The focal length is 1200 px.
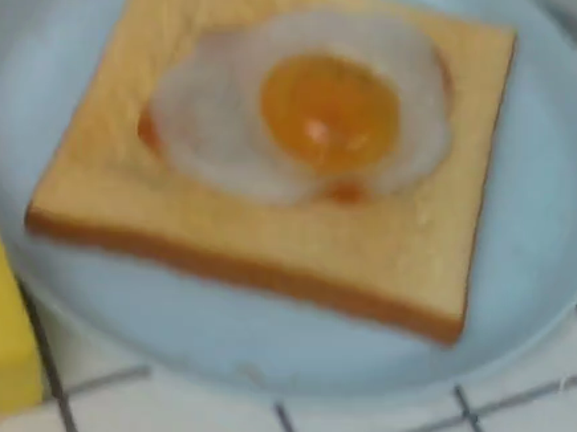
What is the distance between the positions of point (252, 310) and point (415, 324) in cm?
4.4

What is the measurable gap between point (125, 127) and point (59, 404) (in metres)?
0.076

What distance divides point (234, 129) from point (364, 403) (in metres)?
0.084

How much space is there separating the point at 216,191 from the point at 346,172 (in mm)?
36

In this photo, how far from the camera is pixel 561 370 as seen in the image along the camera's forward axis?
0.338 m

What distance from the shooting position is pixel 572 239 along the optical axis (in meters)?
0.360

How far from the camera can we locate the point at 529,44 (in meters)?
0.398

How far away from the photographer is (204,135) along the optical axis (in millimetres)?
335

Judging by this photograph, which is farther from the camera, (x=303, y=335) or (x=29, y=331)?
(x=303, y=335)

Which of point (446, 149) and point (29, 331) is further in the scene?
point (446, 149)

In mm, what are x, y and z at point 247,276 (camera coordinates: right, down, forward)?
(-11, 16, 328)

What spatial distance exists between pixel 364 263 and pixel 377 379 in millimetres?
32

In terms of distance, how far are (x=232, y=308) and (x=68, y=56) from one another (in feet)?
0.312

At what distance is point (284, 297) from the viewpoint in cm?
33.6

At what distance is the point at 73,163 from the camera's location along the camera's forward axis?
325 millimetres

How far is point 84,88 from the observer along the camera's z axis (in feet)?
1.197

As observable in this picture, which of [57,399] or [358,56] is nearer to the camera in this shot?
[57,399]

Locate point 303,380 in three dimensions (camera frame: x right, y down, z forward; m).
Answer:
(0.004, 0.044, 0.321)

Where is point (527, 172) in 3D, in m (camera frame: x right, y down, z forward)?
(0.075, -0.014, 0.375)

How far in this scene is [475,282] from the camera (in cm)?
34.9

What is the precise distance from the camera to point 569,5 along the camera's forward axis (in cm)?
42.6
